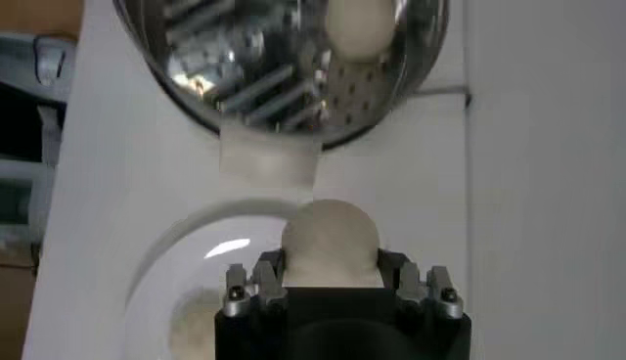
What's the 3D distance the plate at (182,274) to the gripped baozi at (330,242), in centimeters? Estimated: 27.5 centimeters.
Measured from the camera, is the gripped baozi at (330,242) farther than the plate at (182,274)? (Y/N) N
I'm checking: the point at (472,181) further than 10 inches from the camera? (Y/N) Y
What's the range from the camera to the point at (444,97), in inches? 21.3 inches, roughly.
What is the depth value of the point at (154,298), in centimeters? It's 39.6 centimeters away.
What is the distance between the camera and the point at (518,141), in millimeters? It's 439 millimeters away.
